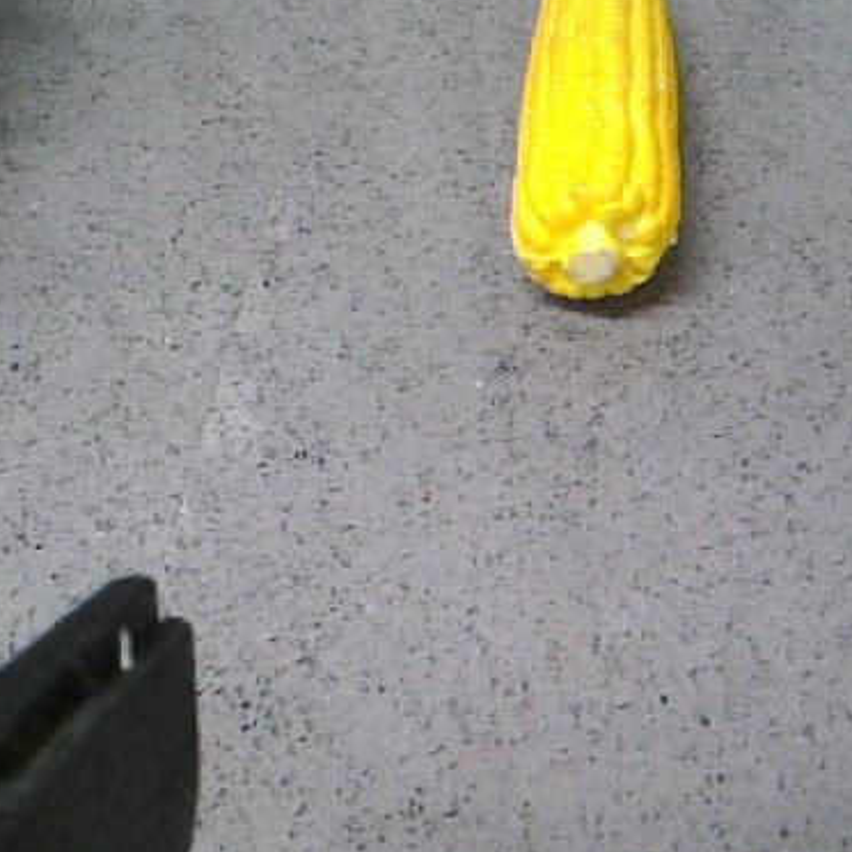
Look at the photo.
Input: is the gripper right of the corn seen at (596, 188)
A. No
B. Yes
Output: A. No
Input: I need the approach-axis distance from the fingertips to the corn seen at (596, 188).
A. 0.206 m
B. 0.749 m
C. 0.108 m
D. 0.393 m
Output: A. 0.206 m
